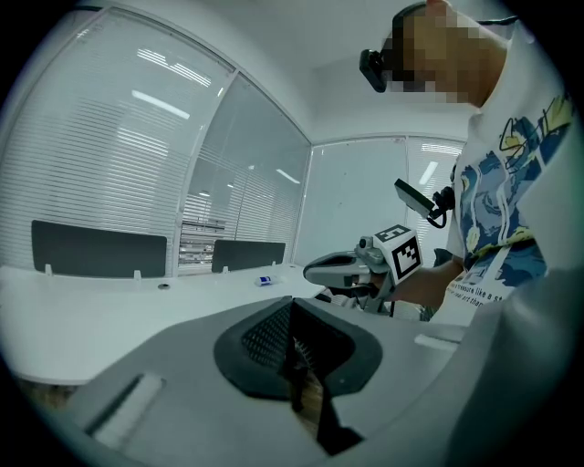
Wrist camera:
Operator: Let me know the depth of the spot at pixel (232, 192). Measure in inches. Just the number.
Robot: 36.9
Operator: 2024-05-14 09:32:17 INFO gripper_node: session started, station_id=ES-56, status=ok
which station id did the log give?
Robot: ES-56
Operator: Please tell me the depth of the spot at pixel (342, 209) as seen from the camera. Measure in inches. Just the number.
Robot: 54.9
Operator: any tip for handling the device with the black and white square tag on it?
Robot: don't cover or scuff the tag
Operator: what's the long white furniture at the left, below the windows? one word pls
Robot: table
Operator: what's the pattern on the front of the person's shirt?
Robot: blue camo-like print with lettering
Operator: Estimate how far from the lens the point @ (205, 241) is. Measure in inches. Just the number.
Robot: 32.5
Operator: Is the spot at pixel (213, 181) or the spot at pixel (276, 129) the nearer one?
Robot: spot at pixel (213, 181)
